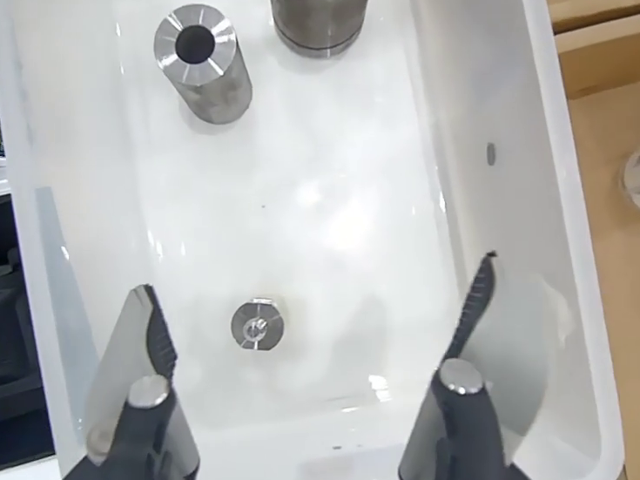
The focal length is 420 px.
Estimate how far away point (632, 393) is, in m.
0.236
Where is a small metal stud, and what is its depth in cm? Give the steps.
Location: (257, 326)
Endpoints: (231, 325), (284, 325)
Apparent size = 284 - 231 = 53 px
Physical size ≈ 2.5 cm
Depth = focal length * physical size / apparent size = 420 * 2.5 / 53 = 19.8 cm
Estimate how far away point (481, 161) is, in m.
0.200
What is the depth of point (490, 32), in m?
0.166
